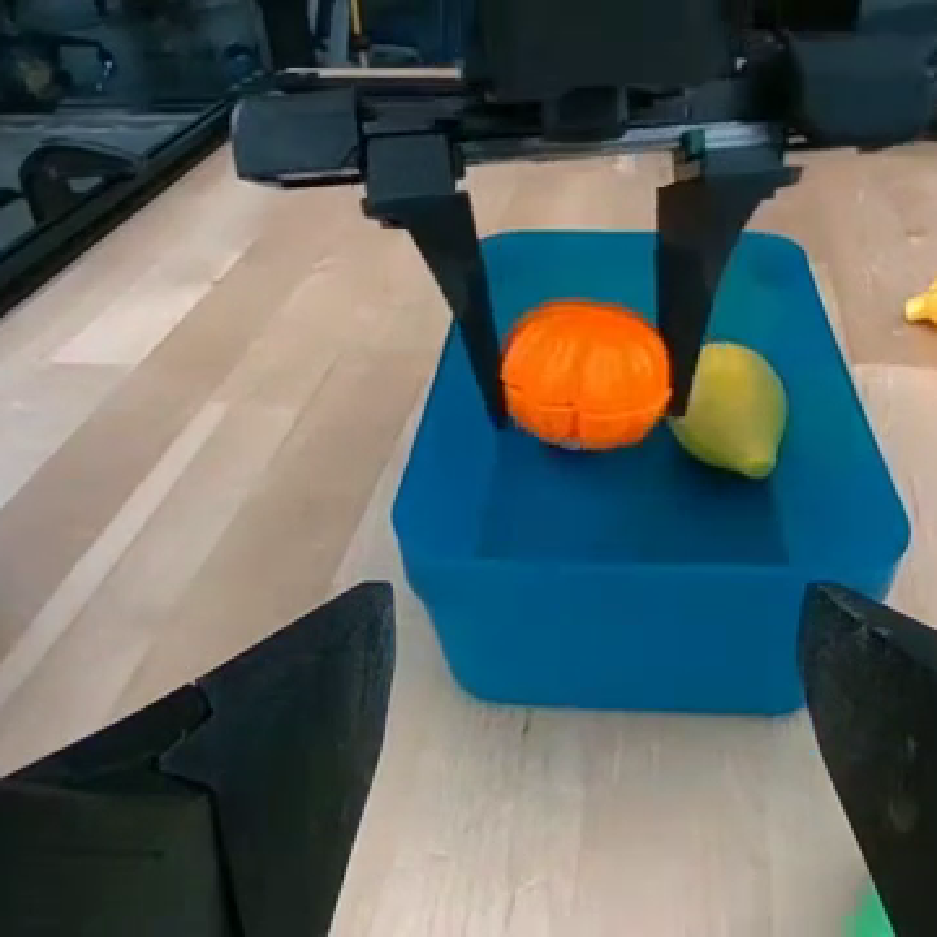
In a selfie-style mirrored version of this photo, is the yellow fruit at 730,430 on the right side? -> no
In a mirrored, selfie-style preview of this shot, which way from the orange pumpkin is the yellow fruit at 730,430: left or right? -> left
